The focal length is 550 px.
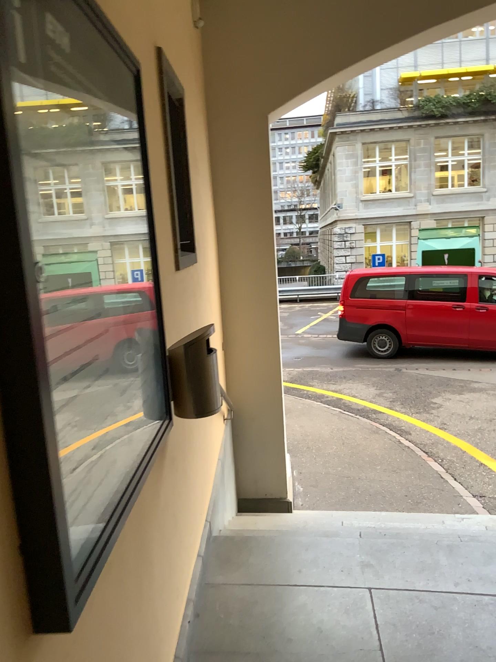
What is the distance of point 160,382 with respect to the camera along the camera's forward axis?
5.94ft

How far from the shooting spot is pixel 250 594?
2.27 m

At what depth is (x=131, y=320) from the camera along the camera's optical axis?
1479 millimetres

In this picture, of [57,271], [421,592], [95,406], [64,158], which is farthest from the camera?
[421,592]

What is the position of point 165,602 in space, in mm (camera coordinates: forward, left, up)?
(1821, 271, -926)

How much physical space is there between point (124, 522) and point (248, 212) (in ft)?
10.6

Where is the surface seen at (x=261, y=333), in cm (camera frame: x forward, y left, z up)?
(448, -12, -8)

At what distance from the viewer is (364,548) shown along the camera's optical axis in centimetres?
255

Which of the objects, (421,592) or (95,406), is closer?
(95,406)

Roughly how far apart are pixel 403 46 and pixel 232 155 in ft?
4.75

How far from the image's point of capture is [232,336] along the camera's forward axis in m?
4.44

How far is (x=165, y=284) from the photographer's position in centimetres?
219

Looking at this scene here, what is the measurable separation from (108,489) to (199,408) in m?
0.88

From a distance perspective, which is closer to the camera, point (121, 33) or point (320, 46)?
point (121, 33)

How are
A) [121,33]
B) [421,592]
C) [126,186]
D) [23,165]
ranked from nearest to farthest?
[23,165]
[126,186]
[121,33]
[421,592]

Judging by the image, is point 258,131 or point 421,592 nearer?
point 421,592

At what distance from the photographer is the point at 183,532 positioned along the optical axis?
2.16 metres

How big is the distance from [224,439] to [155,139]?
216 centimetres

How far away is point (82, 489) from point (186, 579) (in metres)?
1.35

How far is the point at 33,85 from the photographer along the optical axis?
2.86 ft

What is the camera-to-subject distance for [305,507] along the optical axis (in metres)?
4.39

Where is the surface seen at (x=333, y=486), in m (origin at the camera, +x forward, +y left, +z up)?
(4.69, -0.74, -1.39)

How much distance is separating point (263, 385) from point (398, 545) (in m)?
2.17
